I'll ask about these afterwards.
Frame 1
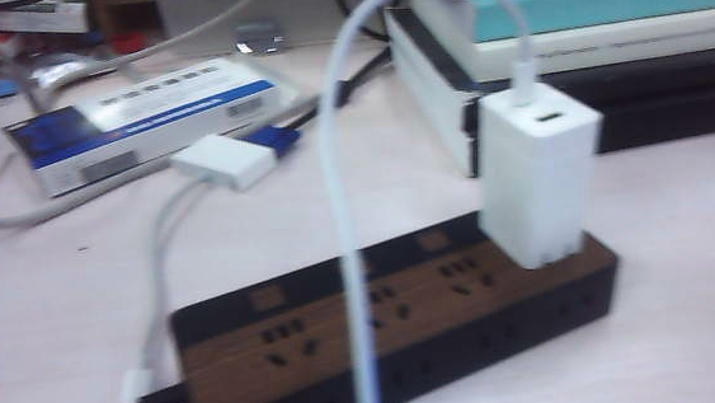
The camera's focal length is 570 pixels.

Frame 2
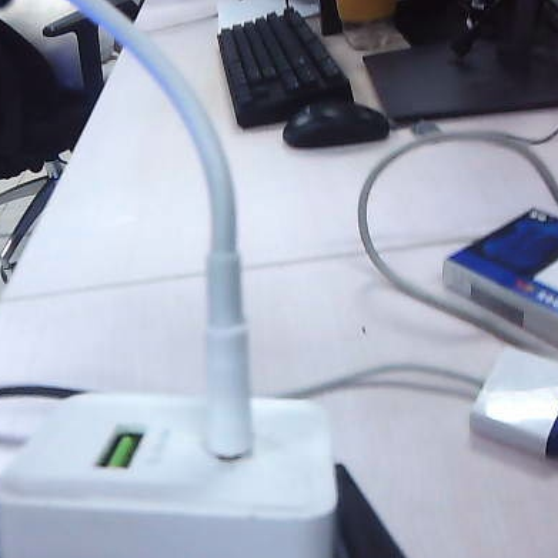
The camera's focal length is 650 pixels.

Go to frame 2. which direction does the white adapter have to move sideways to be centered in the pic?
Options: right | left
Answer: right
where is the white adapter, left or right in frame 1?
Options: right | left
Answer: right
